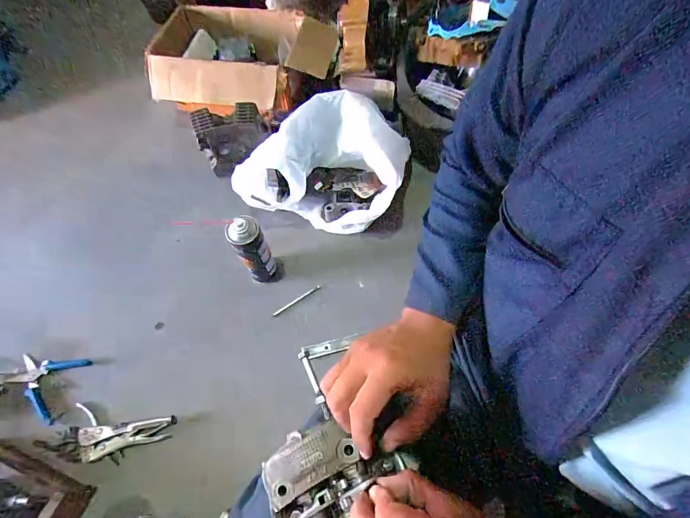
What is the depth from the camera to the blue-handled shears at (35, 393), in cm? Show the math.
Edges: (91, 359), (46, 423)
True size across the line of sight: about 16.4 cm
Size in pixels = sqrt((91 - 46)^2 + (423 - 359)^2) = 78 px
Focal length: about 360 px
Depth = focal length * true size / size in pixels = 360 * 16.4 / 78 = 75.7 cm
